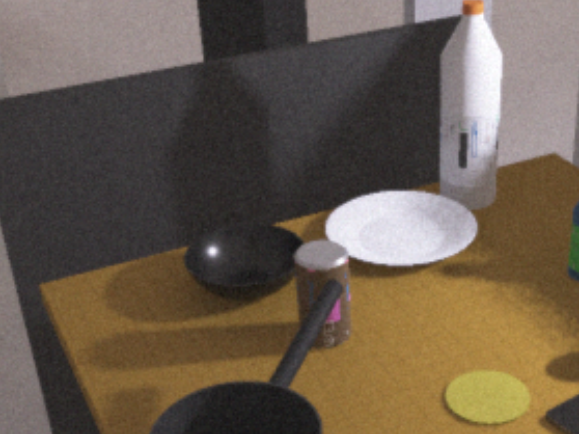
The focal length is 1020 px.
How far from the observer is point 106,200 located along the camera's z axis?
173.5 centimetres

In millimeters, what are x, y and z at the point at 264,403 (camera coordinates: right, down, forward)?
(-27, 196, 1077)

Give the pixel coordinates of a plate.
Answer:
[401,227]

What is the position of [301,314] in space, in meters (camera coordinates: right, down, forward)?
(0.015, 0.120, 1.262)

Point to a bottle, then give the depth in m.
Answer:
[470,111], 1.487 m

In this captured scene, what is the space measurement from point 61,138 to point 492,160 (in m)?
0.67

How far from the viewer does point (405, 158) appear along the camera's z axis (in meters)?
1.94

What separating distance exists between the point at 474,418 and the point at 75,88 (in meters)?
0.85

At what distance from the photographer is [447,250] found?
1437 mm

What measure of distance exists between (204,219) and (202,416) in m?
0.78

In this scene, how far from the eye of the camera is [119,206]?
5.736ft

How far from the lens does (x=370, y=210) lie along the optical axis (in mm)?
1558

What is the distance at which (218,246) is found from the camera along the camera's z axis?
57.14 inches

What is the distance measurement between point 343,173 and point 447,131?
0.40 metres

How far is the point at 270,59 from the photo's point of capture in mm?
1742

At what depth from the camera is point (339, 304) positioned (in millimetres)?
1243
